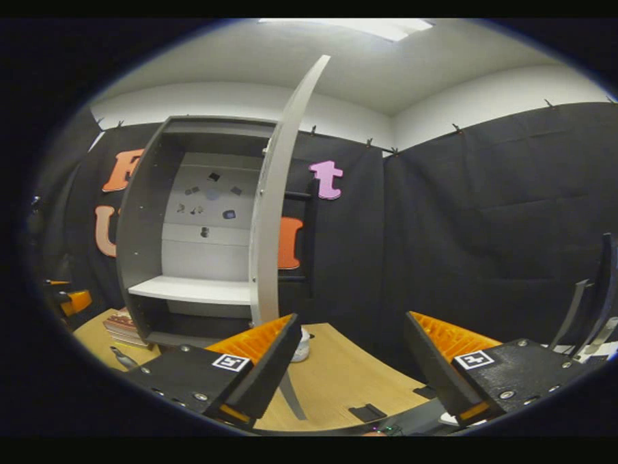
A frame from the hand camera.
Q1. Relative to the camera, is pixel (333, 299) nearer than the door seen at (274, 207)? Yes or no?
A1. no

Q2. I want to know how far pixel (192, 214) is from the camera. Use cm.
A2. 73.9 centimeters

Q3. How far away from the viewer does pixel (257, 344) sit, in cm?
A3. 10.4 centimeters

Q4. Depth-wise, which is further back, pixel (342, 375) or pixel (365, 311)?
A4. pixel (365, 311)

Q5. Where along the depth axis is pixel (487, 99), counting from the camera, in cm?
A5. 83.9 centimeters

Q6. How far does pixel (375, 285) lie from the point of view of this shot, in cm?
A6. 112.0 centimeters

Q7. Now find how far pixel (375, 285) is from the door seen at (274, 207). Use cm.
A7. 109.4 centimeters

